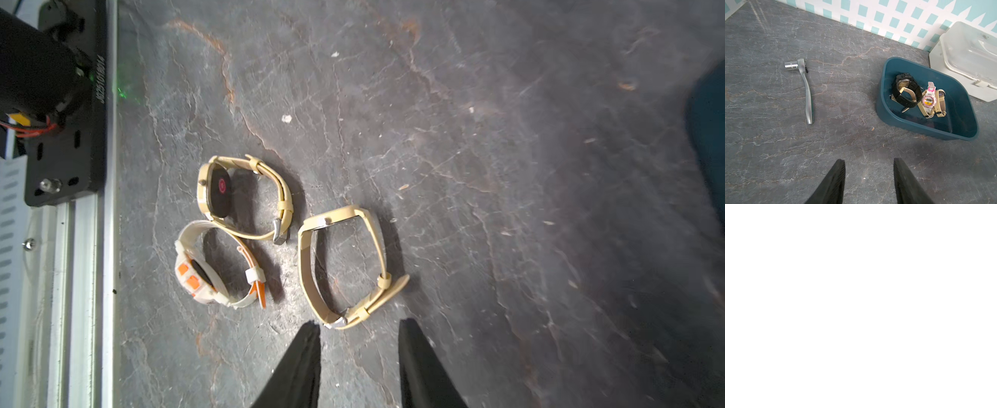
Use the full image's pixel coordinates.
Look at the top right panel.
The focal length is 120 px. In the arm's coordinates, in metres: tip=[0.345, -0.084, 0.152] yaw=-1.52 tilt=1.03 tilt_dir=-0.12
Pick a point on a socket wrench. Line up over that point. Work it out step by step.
Socket wrench: at (808, 93)
Where the gripper would land: (846, 170)
Gap right in the image ≈ -0.095 m
Gap up in the image ≈ 0.129 m
Image right, in the arm's axes = (cos(yaw), sin(yaw)) = (cos(-1.52), sin(-1.52)) = (0.051, -0.999)
Image up, in the arm's axes = (-sin(yaw), cos(yaw)) = (0.999, 0.051)
Move = gap right × image right + gap up × image up = -0.095 × (0.051, -0.999) + 0.129 × (0.999, 0.051) = (0.124, 0.101) m
Target = tip + move = (0.345, -0.084) + (0.124, 0.101) = (0.469, 0.017) m
Length of the move = √(0.124² + 0.101²) = 0.160 m
Lined up already (within 0.02 m)? 0.160 ≥ 0.02, so no
